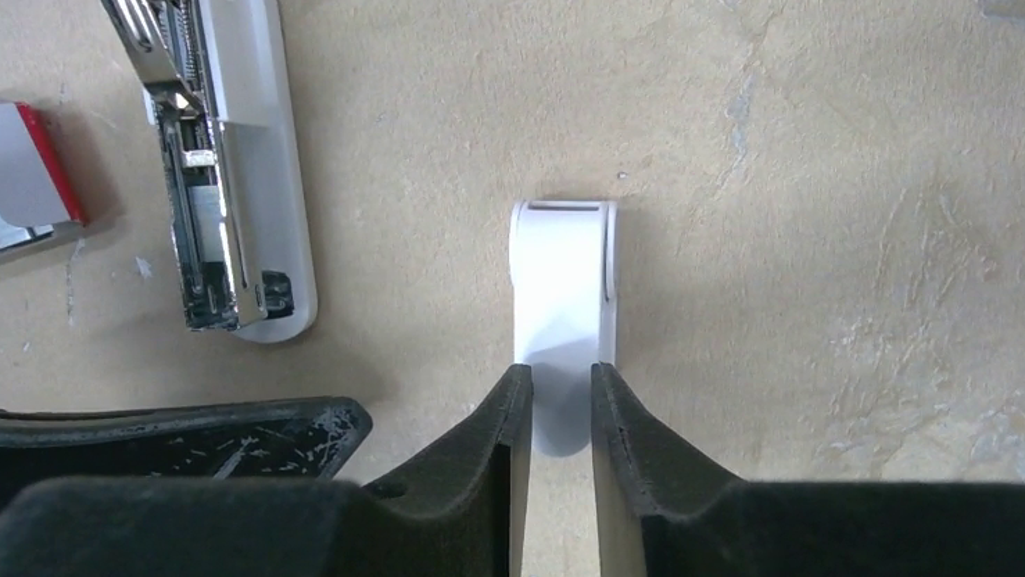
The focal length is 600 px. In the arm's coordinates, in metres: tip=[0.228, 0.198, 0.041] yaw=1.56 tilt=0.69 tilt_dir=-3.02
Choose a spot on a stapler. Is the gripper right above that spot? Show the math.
Stapler: at (194, 20)
Spot straight below the gripper: (561, 376)
Gap right in the picture ≈ -0.088 m
Gap up in the picture ≈ 0.085 m
Picture right, in the arm's axes = (cos(yaw), sin(yaw)) = (cos(1.56), sin(1.56)) = (0.011, 1.000)
Picture up, in the arm's axes = (-sin(yaw), cos(yaw)) = (-1.000, 0.011)
Move = gap right * picture right + gap up * picture up = -0.088 * (0.011, 1.000) + 0.085 * (-1.000, 0.011) = (-0.086, -0.087) m
Goal = tip + move = (0.228, 0.198) + (-0.086, -0.087) = (0.142, 0.111) m
Length of the move = sqrt((-0.086)^2 + (-0.087)^2) = 0.122 m
Lined up (within 0.02 m)? 0.122 >= 0.02, so no
